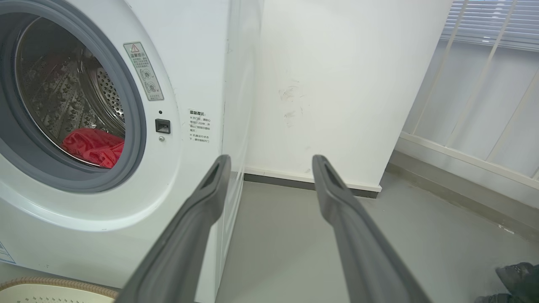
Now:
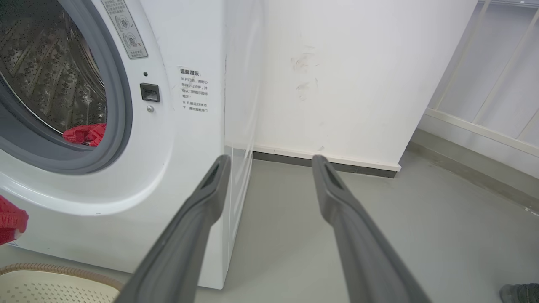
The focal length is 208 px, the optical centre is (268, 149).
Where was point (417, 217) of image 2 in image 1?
[397, 235]
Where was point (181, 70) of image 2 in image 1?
[190, 111]
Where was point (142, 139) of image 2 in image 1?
[152, 163]
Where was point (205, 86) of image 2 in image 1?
[208, 123]
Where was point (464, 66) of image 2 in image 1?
[435, 96]
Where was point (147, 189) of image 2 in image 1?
[152, 206]
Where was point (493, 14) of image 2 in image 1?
[457, 51]
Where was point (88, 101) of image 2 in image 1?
[93, 126]
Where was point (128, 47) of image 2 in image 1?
[148, 92]
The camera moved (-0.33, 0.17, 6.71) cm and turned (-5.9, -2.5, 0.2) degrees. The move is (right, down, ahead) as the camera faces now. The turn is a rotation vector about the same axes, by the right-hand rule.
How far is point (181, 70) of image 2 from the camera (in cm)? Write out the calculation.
Same point in image 1: (190, 111)
Lens distortion: small
With the camera's turn undone = (190, 111) rotated by (5.9, 2.5, -0.2) degrees = (198, 89)
Parallax in y = 89 - 70 = 19 px
Pixels from centre = 89 - 149 = -60 px
Depth = (focal length * move down - pixels from centre * move ahead) / parallax = (208 * 0.17 - (-60) * 6.71) / 19 = (35.36 - (-402.6)) / 19 = 437.96 / 19 = 23.1 cm
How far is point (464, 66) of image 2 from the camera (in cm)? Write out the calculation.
Same point in image 1: (435, 96)
Lens distortion: too large to triangulate
Estimated depth: about 114.2 cm
